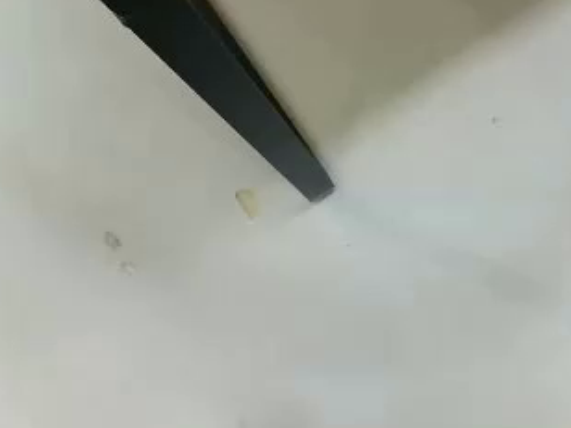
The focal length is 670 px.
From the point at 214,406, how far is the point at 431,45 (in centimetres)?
16.2

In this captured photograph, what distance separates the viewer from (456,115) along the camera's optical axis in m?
0.246

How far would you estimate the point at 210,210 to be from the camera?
263 millimetres

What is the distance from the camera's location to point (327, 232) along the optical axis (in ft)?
0.819

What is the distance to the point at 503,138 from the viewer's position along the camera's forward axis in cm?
24.0

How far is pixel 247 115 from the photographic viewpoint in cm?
16.3

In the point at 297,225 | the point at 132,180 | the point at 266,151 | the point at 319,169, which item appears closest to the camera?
the point at 266,151

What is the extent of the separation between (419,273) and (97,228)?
0.133 metres

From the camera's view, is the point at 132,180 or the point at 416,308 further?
the point at 132,180

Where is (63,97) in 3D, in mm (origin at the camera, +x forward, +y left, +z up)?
(294, 101, 54)

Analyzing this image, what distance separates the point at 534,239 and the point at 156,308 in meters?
0.146

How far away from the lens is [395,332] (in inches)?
9.29

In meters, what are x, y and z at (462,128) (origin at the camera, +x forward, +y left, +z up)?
(0.244, -0.065, 0.032)

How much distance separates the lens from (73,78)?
11.59 inches

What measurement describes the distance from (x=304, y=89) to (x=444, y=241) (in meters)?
0.081

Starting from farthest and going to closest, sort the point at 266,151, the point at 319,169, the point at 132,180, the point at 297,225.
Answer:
1. the point at 132,180
2. the point at 297,225
3. the point at 319,169
4. the point at 266,151

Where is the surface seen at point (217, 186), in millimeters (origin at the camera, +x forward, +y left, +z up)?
(264, 27, 11)

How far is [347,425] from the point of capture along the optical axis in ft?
0.767

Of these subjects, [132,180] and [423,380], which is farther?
[132,180]

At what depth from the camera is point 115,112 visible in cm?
28.4

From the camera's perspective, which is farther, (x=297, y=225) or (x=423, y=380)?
(x=297, y=225)

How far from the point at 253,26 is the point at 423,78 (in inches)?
2.97

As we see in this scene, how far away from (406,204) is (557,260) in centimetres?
5.8
